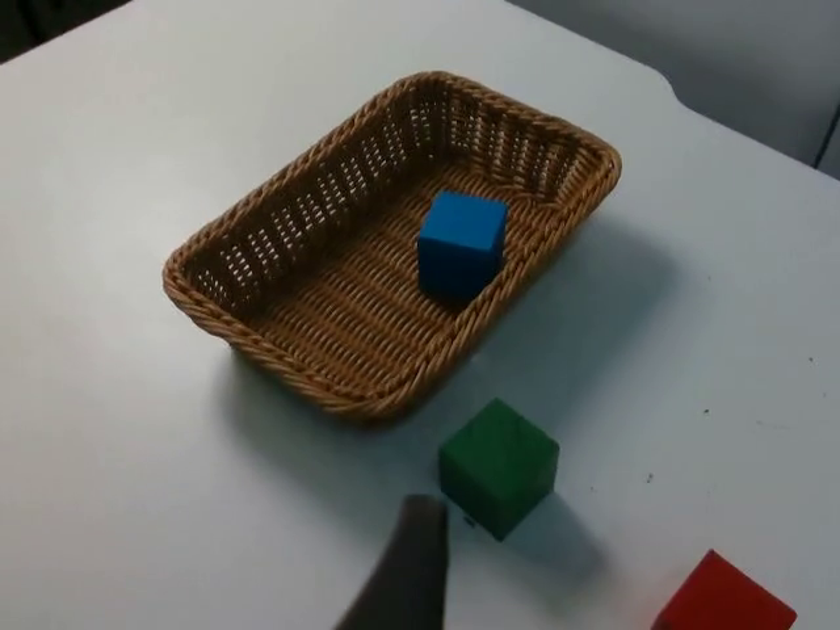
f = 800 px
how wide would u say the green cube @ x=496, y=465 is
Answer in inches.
Around 2.6 in across.
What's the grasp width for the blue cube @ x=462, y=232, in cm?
Close to 5.7 cm.
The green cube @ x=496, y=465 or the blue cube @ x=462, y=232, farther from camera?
Probably the blue cube.
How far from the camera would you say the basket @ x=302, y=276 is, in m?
The camera is 0.592 m from the basket @ x=302, y=276.
